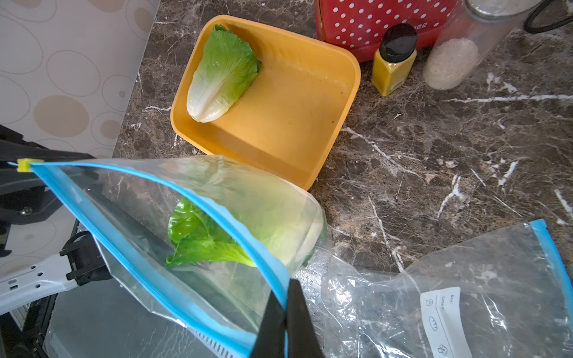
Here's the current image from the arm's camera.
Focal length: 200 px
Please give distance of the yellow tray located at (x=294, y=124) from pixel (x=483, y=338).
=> Approx. 43.7 centimeters
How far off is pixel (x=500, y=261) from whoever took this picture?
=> Approx. 29.3 centimeters
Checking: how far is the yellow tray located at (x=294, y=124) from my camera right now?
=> Approx. 40.9 centimeters
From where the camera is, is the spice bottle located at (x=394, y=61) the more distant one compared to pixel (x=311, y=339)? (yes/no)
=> Yes
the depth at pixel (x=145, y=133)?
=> Approx. 56.5 centimeters
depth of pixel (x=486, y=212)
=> Approx. 30.2 centimeters
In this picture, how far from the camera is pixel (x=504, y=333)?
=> Approx. 28.7 centimeters
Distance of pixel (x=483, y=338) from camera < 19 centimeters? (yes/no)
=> No
